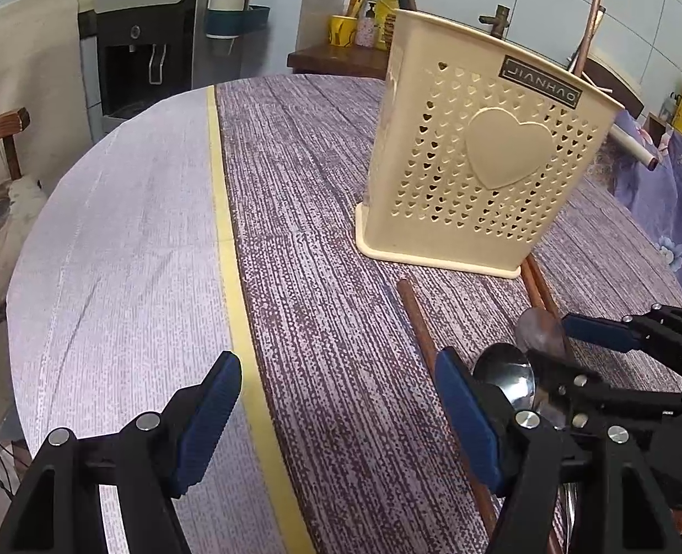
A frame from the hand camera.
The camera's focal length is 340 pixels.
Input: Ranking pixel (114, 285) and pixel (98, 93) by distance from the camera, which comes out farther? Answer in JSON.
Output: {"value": "pixel (98, 93)"}
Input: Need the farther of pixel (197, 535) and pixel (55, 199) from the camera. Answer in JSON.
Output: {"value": "pixel (55, 199)"}
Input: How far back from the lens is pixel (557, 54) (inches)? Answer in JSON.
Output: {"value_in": 32.1}
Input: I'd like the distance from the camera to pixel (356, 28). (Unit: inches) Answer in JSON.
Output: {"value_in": 34.0}
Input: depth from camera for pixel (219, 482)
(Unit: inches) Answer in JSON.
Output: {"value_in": 4.5}
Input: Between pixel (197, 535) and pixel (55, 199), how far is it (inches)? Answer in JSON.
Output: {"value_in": 10.9}
